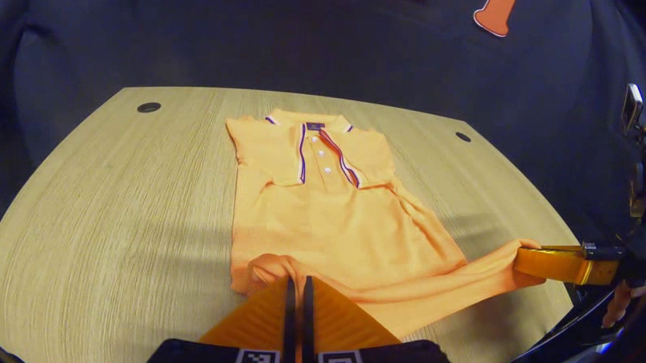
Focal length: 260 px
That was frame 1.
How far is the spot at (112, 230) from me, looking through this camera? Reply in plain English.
Roughly 0.23m.
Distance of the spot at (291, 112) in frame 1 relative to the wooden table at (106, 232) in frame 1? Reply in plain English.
Around 0.44m, point to point.
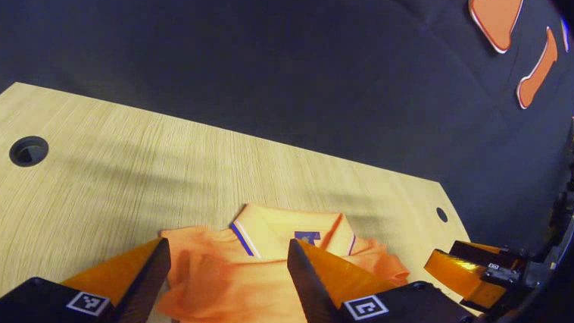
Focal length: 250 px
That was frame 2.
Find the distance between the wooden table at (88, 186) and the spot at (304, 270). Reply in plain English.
About 0.24m.
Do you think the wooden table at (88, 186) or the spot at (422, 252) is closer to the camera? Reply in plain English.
It looks like the wooden table at (88, 186) is nearer.
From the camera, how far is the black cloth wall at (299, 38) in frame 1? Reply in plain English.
Around 0.54m.
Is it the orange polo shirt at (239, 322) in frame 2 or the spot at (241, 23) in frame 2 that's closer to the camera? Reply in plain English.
That's the orange polo shirt at (239, 322) in frame 2.
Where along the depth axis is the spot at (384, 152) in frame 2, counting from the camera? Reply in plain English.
I'd estimate 0.49m.
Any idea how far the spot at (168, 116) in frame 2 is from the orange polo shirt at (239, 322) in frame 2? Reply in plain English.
Straight line: 0.34m.
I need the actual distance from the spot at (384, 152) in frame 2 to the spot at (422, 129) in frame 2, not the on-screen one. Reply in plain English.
I'd say 0.10m.
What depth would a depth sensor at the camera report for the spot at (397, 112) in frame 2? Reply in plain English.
Depth: 0.39m.
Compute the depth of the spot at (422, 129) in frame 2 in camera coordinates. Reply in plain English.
Approximately 0.44m.
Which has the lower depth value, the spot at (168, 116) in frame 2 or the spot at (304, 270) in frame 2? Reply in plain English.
The spot at (304, 270) in frame 2 is the nearer one.
